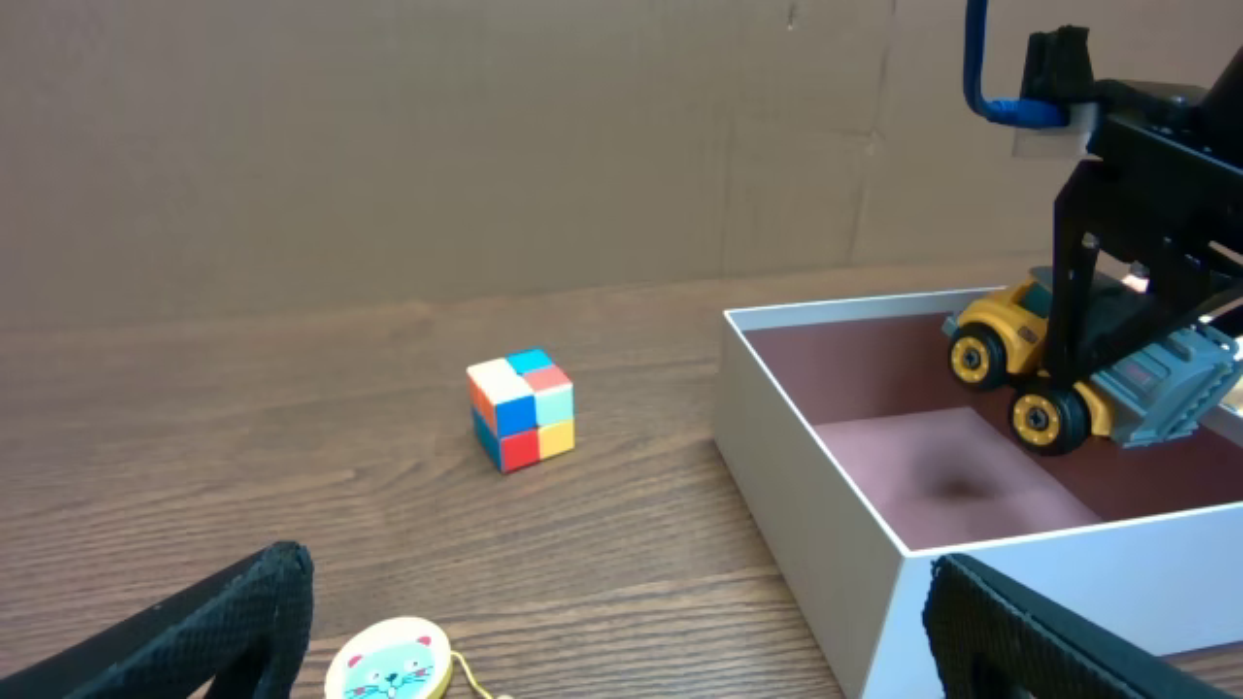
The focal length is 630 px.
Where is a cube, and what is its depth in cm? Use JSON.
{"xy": [519, 385], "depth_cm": 37.1}
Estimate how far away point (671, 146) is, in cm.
57.4
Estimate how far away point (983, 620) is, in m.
0.08
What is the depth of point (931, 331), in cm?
39.7
